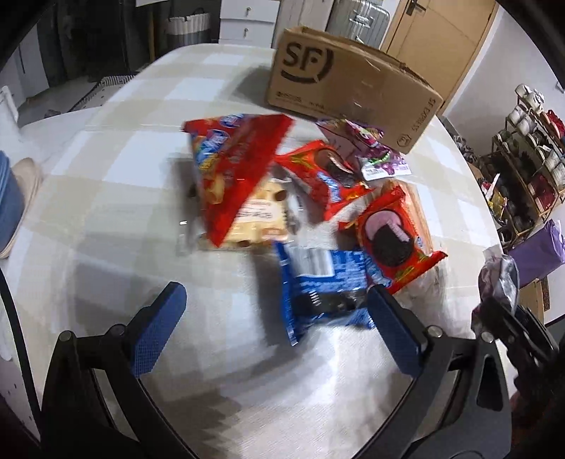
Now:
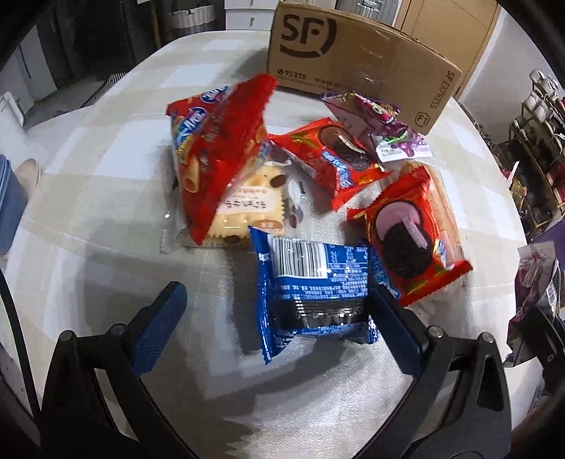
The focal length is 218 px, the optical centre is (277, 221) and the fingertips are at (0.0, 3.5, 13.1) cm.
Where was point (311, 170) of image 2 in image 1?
[307, 187]
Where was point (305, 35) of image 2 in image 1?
[305, 62]
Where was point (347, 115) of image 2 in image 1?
[337, 138]
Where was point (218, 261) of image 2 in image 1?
[230, 261]
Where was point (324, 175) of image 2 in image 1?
[317, 191]
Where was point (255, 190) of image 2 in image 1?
[261, 203]
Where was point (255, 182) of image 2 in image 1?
[261, 195]
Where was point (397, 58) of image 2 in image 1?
[385, 87]
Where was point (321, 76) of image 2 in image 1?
[316, 100]
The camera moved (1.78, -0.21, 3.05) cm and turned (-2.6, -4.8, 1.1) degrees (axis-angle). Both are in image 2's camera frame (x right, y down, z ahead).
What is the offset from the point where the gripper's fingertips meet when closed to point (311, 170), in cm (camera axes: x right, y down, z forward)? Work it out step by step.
Match in image 1: (307, 187)
Lens distortion: small
Corrected for the turn = (307, 187) rotated by (2.6, 4.8, -1.1) degrees = (325, 175)
Disparity in x = 325 − 311 = 14 px
Pixels from centre = 325 − 277 = 48 px
Depth = (focal length × move right − pixels from centre × move ahead) ÷ disparity = (218 × 1.78 − 48 × 3.05) ÷ 14 = (388.04 − 146.4) ÷ 14 = 241.64 ÷ 14 = 17.3 cm
Right of the camera ≈ 2.8 cm
Down from the camera ≈ -4.2 cm
From the fingertips = (right, down, depth) − fingertips = (2.8, -4.2, 17.3) − (0.0, 3.5, 13.1) = (2.8, -7.7, 4.2) cm
Between the fingers? no
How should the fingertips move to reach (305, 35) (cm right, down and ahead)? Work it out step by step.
Match in image 1: (305, 62)
Lens distortion: too large to triangulate
Estimated depth ≈ 17.0 cm
Right of the camera ≈ 3.1 cm
Down from the camera ≈ -20.2 cm
From the fingertips = (right, down, depth) − fingertips = (3.1, -20.2, 17.0) − (0.0, 3.5, 13.1) = (3.1, -23.7, 3.9) cm
Between the fingers? no
